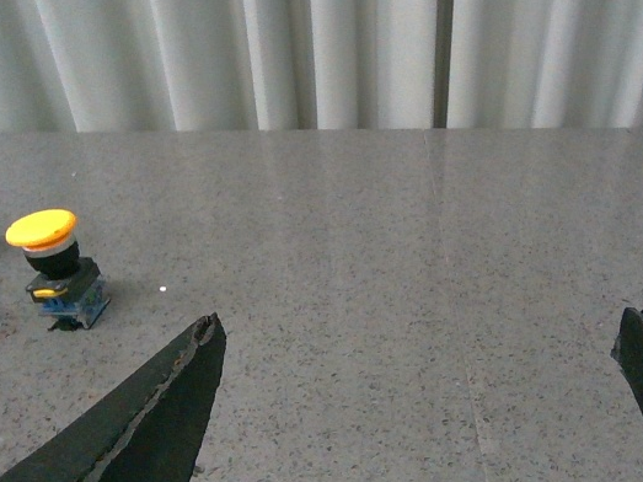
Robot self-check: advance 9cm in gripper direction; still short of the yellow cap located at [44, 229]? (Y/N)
Y.

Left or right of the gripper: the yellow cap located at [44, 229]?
Left.

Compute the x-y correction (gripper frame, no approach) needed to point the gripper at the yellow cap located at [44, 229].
20.3cm left, 8.3cm down.

